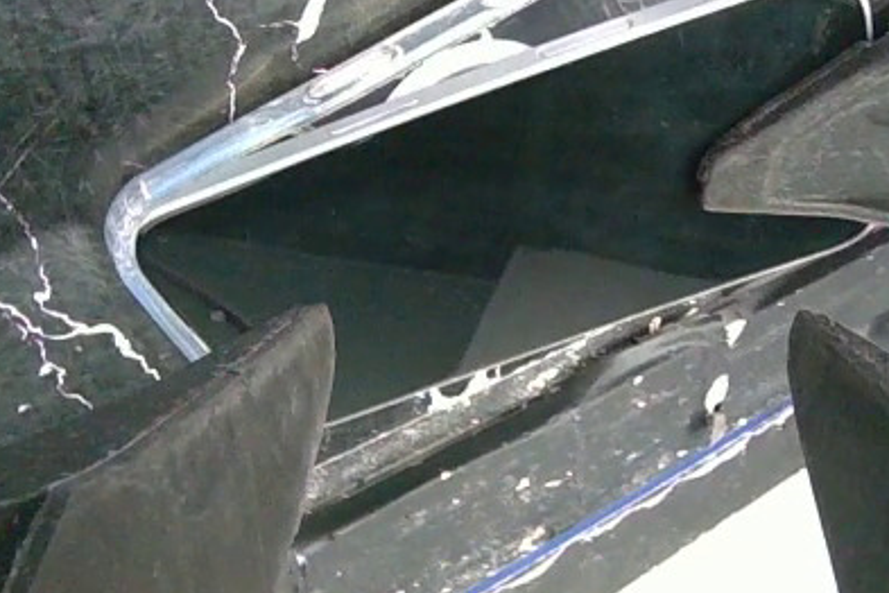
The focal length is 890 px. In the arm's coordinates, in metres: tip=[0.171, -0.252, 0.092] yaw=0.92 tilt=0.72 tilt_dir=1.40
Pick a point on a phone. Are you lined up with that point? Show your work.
Phone: at (507, 209)
Where the gripper would land if it went straight down: (432, 226)
Offset right in the image ~ 0.014 m
Offset up in the image ~ 0.002 m
Image right, in the arm's axes = (cos(yaw), sin(yaw)) = (cos(0.92), sin(0.92)) = (0.606, 0.796)
Image up, in the arm's axes = (-sin(yaw), cos(yaw)) = (-0.796, 0.606)
Move = offset right * image right + offset up * image up = 0.014 * (0.606, 0.796) + 0.002 * (-0.796, 0.606) = (0.007, 0.012) m
Target = tip + move = (0.171, -0.252) + (0.007, 0.012) = (0.178, -0.240) m
Length of the move = sqrt(0.007**2 + 0.012**2) = 0.014 m
Lined up (within 0.02 m)? 0.014 < 0.02, so yes
